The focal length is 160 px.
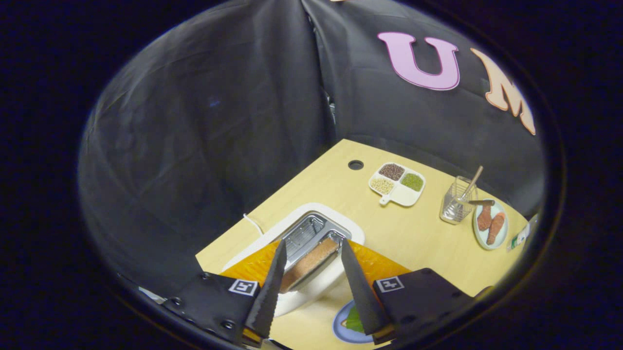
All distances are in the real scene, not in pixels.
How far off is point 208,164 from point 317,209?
0.452 m

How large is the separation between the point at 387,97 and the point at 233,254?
0.809 metres

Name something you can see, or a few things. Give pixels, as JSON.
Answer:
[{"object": "toaster", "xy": [312, 243]}]

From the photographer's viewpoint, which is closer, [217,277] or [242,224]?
[217,277]

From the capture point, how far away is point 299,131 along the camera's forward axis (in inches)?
25.82

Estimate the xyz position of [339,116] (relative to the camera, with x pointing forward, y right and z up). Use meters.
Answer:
(0.686, 0.111, 0.346)

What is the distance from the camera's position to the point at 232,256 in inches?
13.65

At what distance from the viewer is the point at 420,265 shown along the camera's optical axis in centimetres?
24.9

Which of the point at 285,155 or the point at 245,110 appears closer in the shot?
the point at 245,110

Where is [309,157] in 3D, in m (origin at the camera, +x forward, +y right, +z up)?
(0.765, -0.031, 0.133)

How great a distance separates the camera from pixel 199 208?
0.489 m

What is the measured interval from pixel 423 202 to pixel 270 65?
0.731 metres

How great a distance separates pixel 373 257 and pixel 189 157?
562mm

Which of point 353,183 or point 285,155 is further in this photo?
point 285,155

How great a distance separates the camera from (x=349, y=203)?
423 millimetres

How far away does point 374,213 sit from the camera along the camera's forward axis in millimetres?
385

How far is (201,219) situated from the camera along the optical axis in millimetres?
510

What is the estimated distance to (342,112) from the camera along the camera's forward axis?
26.09 inches
